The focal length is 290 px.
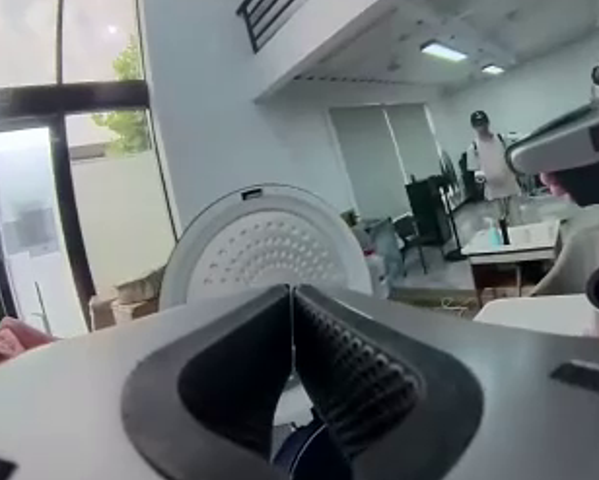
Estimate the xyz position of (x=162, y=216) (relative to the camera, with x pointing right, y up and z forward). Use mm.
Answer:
(-1410, 188, 2899)

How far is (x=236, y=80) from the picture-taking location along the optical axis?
307.3 cm

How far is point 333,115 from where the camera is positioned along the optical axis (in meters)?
4.092

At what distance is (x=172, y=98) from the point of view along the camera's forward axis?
8.744 ft

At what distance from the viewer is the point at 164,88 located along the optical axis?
8.565 feet

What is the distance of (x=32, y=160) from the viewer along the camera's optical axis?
82.99 inches

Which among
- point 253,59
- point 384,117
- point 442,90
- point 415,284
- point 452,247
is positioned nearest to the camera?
point 253,59

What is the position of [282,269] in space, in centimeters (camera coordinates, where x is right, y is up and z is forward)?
(-1.9, -3.5, 35.7)

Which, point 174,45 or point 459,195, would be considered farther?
point 459,195

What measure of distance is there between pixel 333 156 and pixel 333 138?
272 millimetres

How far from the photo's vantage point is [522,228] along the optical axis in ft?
5.502

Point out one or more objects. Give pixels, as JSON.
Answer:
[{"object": "person", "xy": [489, 158]}]

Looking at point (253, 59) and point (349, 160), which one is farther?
point (349, 160)

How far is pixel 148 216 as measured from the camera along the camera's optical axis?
2.819 meters

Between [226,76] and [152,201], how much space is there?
1670 mm

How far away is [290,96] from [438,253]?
3.094m

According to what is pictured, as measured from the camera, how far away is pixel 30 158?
6.870 feet

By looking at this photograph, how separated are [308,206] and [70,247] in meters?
2.903
